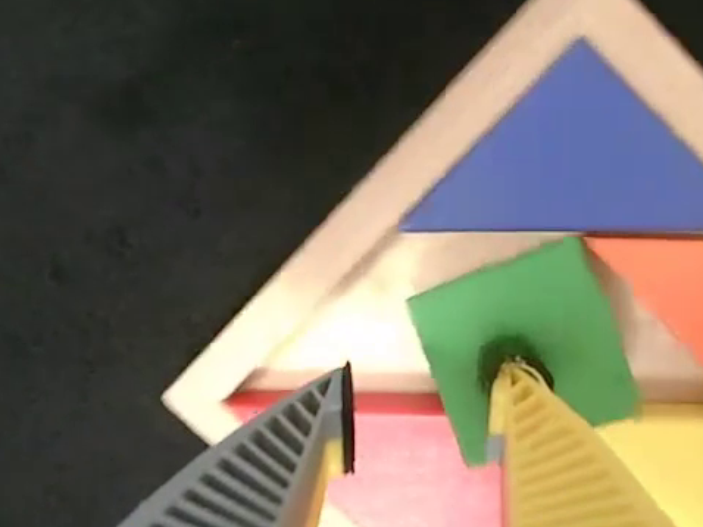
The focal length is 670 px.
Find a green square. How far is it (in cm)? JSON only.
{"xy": [540, 296], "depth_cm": 12.2}
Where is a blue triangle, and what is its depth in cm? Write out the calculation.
Location: (580, 159)
Endpoints: (580, 230), (582, 40)
Apparent span = √((582 - 580)² + (230 - 40)²) = 190 px
Actual span ≈ 3.2 cm
Depth = focal length · actual span / apparent span = 670 · 3.2 / 190 = 11.3 cm
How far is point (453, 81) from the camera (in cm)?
11.8
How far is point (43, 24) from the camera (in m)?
0.121
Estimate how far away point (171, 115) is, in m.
0.124
